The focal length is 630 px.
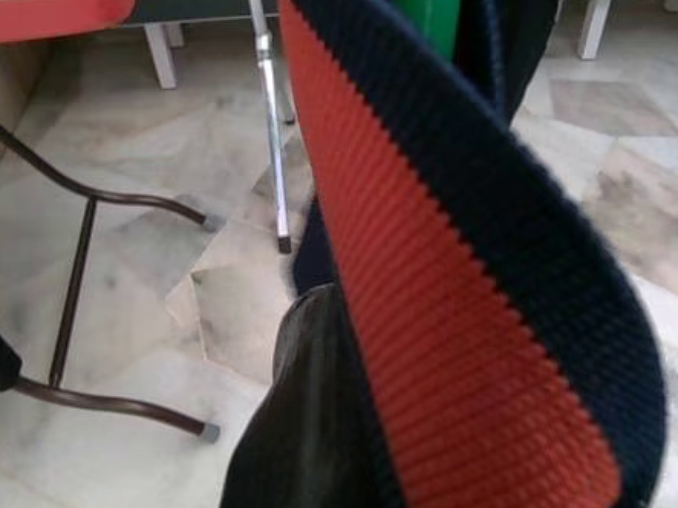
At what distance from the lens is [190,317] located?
1008 millimetres

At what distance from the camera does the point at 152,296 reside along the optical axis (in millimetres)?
1046

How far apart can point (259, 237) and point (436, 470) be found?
109.7 cm

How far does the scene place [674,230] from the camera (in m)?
1.14

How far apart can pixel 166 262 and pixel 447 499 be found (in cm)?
108.9

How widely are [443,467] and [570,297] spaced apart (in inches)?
0.88

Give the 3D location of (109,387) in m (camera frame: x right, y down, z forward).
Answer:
(-0.340, 0.200, 0.915)

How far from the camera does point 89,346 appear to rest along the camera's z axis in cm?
97.0

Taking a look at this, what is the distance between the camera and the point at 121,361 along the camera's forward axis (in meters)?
0.95

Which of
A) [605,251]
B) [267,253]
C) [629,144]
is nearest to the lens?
[605,251]

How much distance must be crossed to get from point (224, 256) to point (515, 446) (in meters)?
1.08

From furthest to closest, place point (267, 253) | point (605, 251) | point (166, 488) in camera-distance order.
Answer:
point (267, 253), point (166, 488), point (605, 251)

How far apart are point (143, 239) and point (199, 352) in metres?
0.30

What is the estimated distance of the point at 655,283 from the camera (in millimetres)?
1049

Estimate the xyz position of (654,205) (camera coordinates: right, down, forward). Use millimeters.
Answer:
(618, -94, 1192)

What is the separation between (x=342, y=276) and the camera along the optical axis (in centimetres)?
6.9

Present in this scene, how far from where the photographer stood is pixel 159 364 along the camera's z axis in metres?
0.94

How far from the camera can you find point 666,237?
112.8cm

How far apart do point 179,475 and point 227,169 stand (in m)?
0.67

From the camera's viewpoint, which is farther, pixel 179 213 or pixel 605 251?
pixel 179 213

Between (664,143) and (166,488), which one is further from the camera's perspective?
(664,143)

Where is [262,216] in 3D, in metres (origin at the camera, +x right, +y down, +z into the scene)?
(-0.146, -0.070, 1.192)

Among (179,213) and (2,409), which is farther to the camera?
(179,213)
